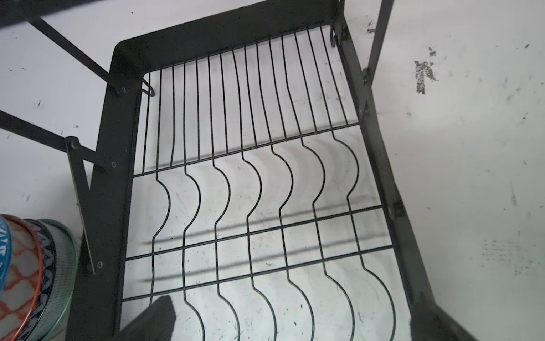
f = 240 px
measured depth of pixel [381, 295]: 22.1 cm
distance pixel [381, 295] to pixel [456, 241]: 9.0 cm
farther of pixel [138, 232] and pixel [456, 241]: Pixel [138, 232]
